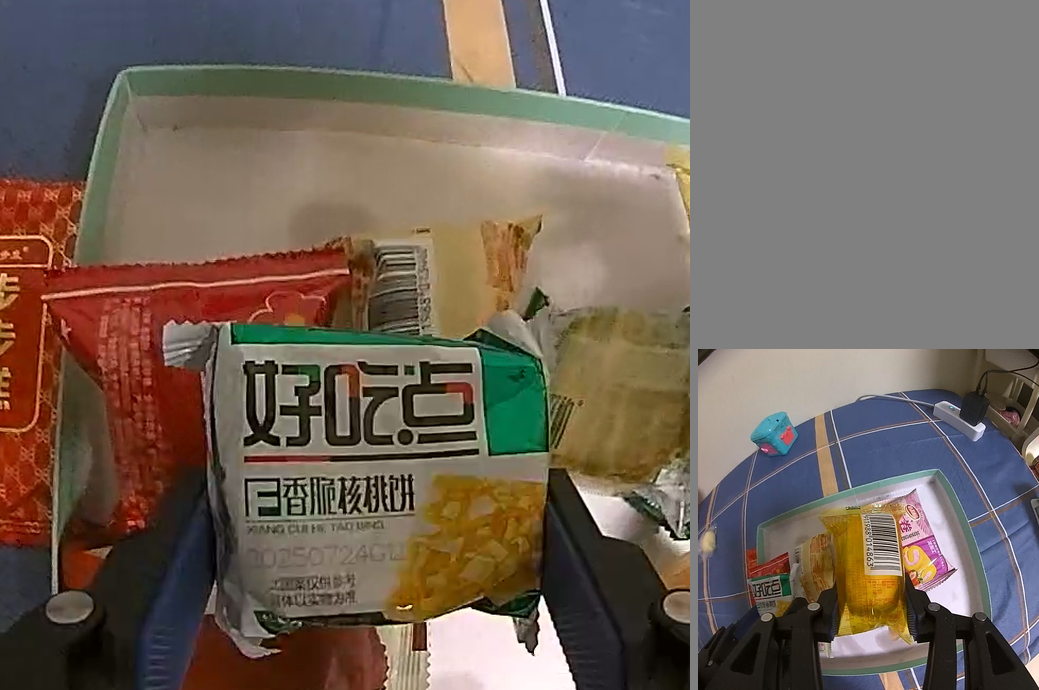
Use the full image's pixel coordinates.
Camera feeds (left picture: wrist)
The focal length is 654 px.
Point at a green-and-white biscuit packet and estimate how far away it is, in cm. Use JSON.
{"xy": [379, 479], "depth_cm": 10.6}
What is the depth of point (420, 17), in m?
0.24
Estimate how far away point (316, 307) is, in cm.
15.2
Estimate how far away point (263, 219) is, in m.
0.20
